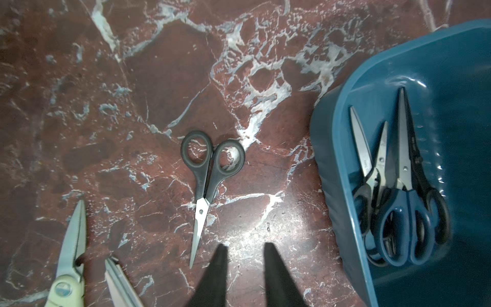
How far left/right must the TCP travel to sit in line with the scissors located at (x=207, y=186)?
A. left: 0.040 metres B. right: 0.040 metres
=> A
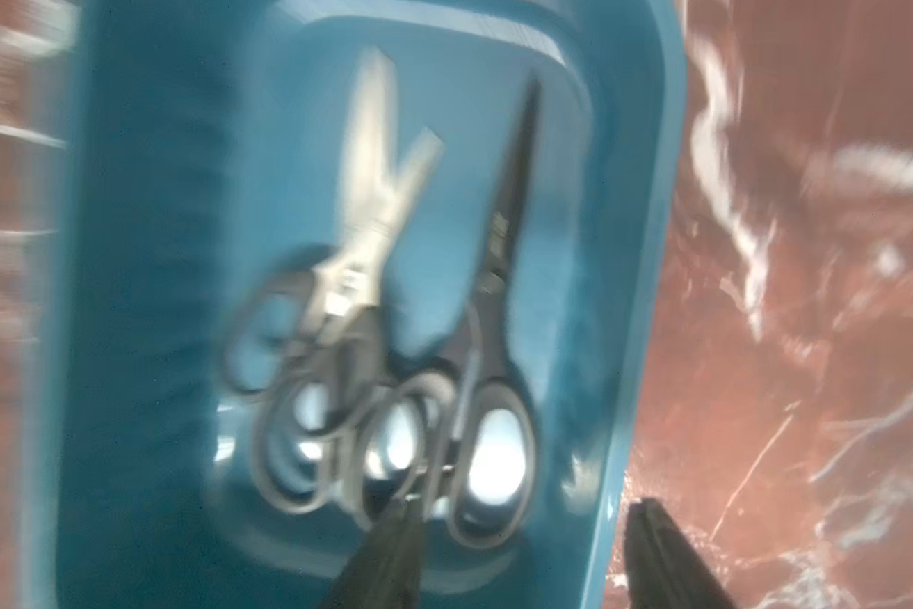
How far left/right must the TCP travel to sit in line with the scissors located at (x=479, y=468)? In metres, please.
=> Left: 0.019 metres.
